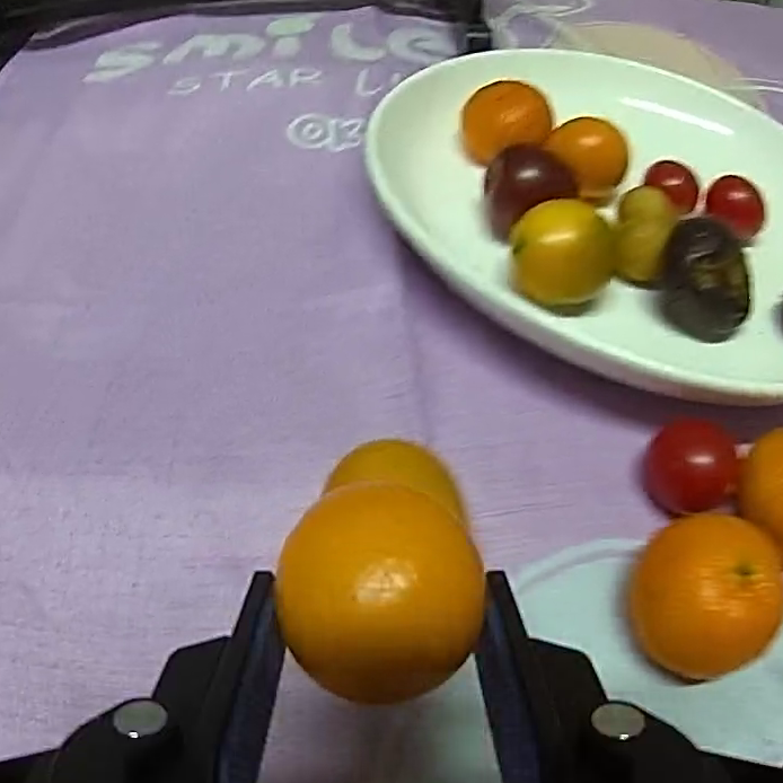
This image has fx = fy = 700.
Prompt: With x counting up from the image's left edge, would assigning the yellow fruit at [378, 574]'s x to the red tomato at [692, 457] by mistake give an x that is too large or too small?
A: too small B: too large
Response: A

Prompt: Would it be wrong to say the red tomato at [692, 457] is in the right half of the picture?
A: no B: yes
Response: A

